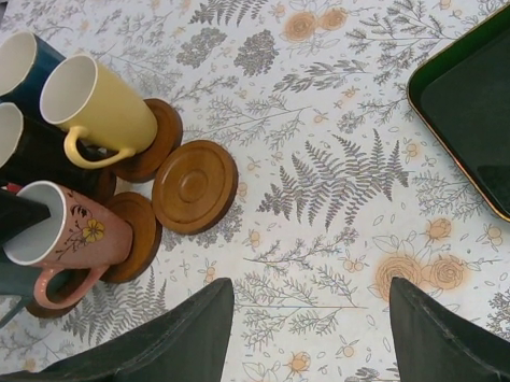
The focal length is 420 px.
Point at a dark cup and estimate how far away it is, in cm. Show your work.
Location: (20, 66)
Opposite edges: (9, 101), (40, 37)
Apparent size = √((40 − 9)² + (101 − 37)²) = 71 px
Physical size ≈ 7.9 cm
Depth = focal length × physical size / apparent size = 420 × 7.9 / 71 = 46.7 cm
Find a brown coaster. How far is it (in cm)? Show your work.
Location: (196, 185)
Opposite edges: (163, 224), (226, 151)
Apparent size = √((226 − 163)² + (224 − 151)²) = 96 px
Physical size ≈ 10.8 cm
Depth = focal length × physical size / apparent size = 420 × 10.8 / 96 = 47.2 cm
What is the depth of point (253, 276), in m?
0.42
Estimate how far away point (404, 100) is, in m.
0.41
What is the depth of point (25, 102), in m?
0.46
